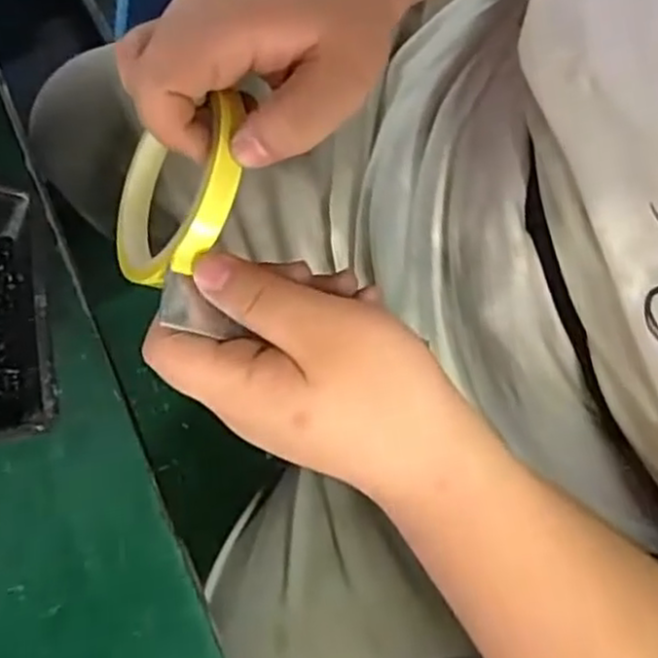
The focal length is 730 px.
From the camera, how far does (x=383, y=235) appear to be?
43.1 centimetres

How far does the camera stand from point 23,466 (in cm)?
35.4

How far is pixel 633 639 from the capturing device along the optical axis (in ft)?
0.90

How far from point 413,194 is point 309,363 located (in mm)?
174

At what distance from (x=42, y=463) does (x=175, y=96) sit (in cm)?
19.7

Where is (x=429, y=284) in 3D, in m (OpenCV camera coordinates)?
(0.054, -0.026, 0.394)

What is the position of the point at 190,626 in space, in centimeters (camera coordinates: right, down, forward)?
(-6.3, 13.1, 35.1)

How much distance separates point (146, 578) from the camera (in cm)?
35.1

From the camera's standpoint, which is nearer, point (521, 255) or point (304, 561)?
point (521, 255)

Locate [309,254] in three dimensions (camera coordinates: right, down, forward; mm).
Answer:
(-14, -54, 507)

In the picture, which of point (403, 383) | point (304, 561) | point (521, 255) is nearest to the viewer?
point (403, 383)

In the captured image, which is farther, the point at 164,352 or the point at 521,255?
the point at 521,255

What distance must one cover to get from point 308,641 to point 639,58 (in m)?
0.43

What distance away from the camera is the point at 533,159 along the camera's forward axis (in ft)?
1.06

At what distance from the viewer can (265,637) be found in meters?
0.53

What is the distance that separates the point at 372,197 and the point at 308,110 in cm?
18.8

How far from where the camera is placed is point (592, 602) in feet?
0.91

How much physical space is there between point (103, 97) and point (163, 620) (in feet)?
1.39

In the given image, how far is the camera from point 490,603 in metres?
0.28

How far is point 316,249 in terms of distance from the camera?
19.70 inches

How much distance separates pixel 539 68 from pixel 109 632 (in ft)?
1.01

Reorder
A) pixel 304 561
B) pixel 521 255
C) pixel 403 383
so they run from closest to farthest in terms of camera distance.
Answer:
1. pixel 403 383
2. pixel 521 255
3. pixel 304 561
